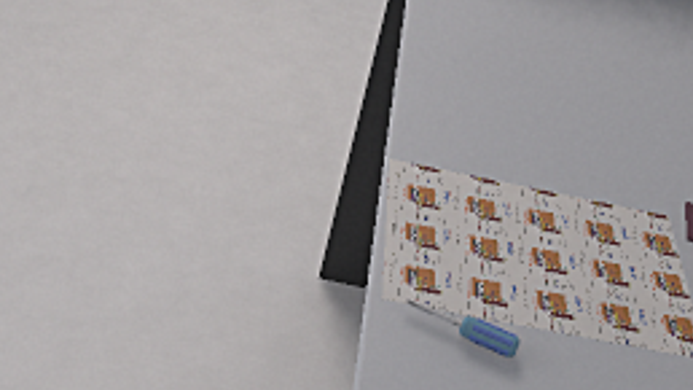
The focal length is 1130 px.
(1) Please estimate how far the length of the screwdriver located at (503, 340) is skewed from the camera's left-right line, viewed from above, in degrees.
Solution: Approximately 23 degrees
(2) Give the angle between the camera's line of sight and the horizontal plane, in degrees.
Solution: Approximately 37 degrees
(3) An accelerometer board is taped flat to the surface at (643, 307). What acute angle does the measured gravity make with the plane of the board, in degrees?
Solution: Approximately 90 degrees
